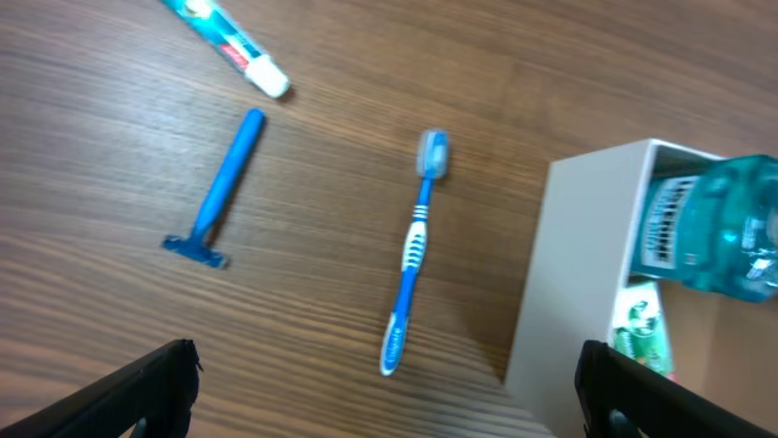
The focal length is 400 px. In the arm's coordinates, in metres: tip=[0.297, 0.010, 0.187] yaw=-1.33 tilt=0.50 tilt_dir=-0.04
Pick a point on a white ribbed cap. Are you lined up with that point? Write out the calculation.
White ribbed cap: at (265, 74)
Spot straight below the gripper: (347, 269)
Offset right in the image ≈ -0.058 m
Offset up in the image ≈ 0.134 m
Image right, in the arm's axes = (cos(yaw), sin(yaw)) = (cos(-1.33), sin(-1.33)) = (0.238, -0.971)
Image up, in the arm's axes = (-sin(yaw), cos(yaw)) = (0.971, 0.238)
Move = offset right × image right + offset up × image up = -0.058 × (0.238, -0.971) + 0.134 × (0.971, 0.238) = (0.116, 0.088) m
Goal = tip + move = (0.297, 0.010) + (0.116, 0.088) = (0.413, 0.098) m
Distance to move = √(0.116² + 0.088²) = 0.146 m
Lined up (within 0.02 m)? 0.146 ≥ 0.02, so no
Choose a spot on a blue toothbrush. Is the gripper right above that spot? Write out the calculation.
Blue toothbrush: at (433, 145)
Spot straight below the gripper: (347, 269)
Offset right in the image ≈ 0.059 m
Offset up in the image ≈ 0.090 m
Image right, in the arm's axes = (cos(yaw), sin(yaw)) = (cos(-1.33), sin(-1.33)) = (0.238, -0.971)
Image up, in the arm's axes = (-sin(yaw), cos(yaw)) = (0.971, 0.238)
Move = offset right × image right + offset up × image up = 0.059 × (0.238, -0.971) + 0.090 × (0.971, 0.238) = (0.101, -0.036) m
Goal = tip + move = (0.297, 0.010) + (0.101, -0.036) = (0.398, -0.026) m
Distance to move = √(0.101² + (-0.036)²) = 0.107 m
Lined up (within 0.02 m)? 0.107 ≥ 0.02, so no
